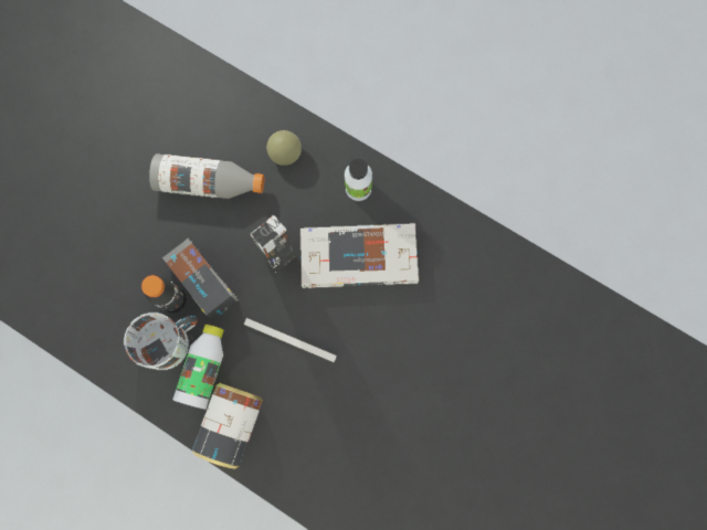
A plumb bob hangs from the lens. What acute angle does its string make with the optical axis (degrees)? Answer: Approximately 13°.
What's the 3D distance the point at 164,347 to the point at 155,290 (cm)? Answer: Approximately 14 cm.
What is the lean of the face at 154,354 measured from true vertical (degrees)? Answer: Approximately 90°.
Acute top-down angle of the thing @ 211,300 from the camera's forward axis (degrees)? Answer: Approximately 36°.
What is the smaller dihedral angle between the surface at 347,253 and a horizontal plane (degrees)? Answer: Approximately 0°.
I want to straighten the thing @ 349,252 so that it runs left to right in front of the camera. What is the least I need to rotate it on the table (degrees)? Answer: Approximately 2°.
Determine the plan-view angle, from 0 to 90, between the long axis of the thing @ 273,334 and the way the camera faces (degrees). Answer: Approximately 64°.
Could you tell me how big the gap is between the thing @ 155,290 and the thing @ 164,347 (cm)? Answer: Approximately 1 cm.
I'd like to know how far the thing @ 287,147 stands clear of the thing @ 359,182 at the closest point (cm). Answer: Approximately 9 cm.
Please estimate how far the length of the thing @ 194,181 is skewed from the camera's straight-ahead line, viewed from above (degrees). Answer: Approximately 80°.
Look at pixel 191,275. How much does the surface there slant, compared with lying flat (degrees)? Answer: Approximately 0°.
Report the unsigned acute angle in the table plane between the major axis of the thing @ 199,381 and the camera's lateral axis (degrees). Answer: Approximately 74°.
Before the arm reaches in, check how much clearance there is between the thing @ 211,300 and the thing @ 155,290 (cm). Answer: Approximately 1 cm.
